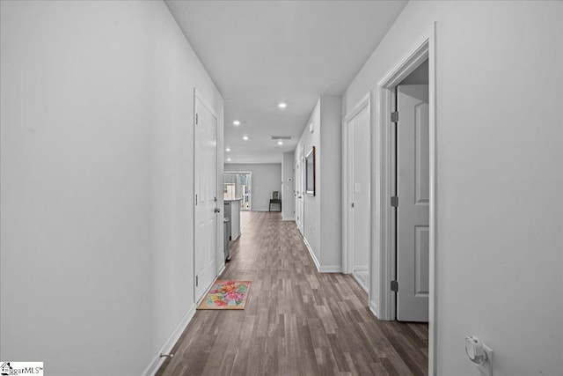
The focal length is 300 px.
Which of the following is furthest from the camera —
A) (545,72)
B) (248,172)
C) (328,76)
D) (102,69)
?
(248,172)

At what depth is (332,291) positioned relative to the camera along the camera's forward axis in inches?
137

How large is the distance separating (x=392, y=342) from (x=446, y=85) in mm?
1856

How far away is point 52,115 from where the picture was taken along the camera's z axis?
3.63ft

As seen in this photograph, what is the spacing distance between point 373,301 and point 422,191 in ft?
3.75

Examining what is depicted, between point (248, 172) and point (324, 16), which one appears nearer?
point (324, 16)

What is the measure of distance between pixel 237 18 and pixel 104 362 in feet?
7.82

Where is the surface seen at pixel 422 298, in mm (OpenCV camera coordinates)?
(1246, 971, 2672)

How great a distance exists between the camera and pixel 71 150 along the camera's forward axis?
47.0 inches

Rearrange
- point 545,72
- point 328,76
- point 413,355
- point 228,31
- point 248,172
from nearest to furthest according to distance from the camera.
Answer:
1. point 545,72
2. point 413,355
3. point 228,31
4. point 328,76
5. point 248,172

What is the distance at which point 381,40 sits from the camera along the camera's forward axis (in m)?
2.72

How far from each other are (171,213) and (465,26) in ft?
6.97

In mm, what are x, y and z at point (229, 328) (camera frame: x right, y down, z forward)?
(-436, 1174, 2523)

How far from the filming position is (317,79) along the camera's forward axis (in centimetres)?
376

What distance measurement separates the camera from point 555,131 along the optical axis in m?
1.03

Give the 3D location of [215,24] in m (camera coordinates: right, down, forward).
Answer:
(-0.53, -1.33, 2.45)

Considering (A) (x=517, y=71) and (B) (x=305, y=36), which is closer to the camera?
(A) (x=517, y=71)

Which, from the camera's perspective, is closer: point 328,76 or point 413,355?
point 413,355

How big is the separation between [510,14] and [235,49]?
7.46 feet

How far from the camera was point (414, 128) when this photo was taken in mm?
2648

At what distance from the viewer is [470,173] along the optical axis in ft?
4.79

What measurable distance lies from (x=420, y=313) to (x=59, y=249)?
2.72 m

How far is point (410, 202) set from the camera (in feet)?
8.70
